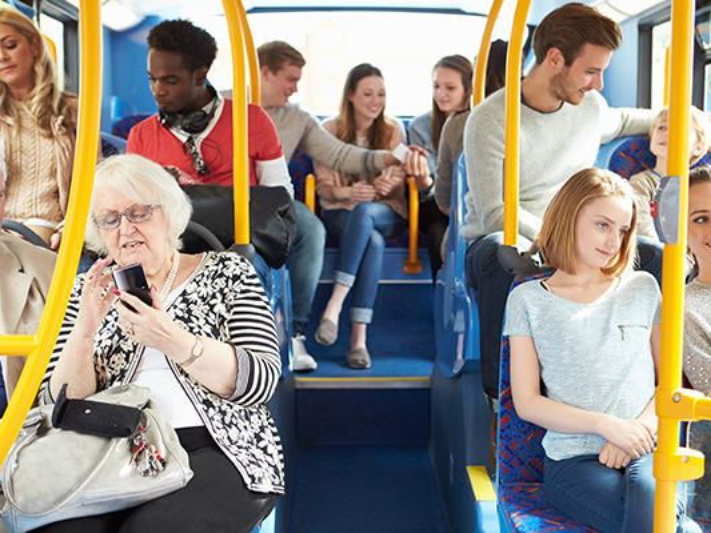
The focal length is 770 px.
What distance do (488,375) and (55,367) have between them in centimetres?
123

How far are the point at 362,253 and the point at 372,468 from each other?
1099mm

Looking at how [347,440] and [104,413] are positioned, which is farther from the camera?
[347,440]

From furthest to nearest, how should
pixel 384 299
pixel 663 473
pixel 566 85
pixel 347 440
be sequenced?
pixel 384 299
pixel 347 440
pixel 566 85
pixel 663 473

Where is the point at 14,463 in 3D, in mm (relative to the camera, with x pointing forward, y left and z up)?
(1516, 673, -388)

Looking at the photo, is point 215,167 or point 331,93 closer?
point 215,167

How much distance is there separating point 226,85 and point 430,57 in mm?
1327

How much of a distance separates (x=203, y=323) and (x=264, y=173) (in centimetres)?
117

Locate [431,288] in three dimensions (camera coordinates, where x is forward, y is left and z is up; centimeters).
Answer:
(440, -43, -13)

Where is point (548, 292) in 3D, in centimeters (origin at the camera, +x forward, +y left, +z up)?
(193, -48, -6)

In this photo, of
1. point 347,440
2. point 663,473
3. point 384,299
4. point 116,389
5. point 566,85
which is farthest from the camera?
point 384,299

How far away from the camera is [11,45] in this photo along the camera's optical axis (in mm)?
2639

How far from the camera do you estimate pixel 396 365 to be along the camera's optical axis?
3.85 m

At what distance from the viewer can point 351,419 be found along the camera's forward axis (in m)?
3.67

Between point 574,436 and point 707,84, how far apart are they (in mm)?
2667

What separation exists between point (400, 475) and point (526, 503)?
5.03ft

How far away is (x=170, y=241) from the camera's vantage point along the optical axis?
6.71ft

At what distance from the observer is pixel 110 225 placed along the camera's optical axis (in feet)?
6.32

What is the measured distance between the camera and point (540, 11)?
4.75m

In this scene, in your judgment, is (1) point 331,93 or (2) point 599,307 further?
(1) point 331,93

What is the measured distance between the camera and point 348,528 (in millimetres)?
2924

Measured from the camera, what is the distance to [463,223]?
288cm

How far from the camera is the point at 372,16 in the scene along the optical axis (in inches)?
189
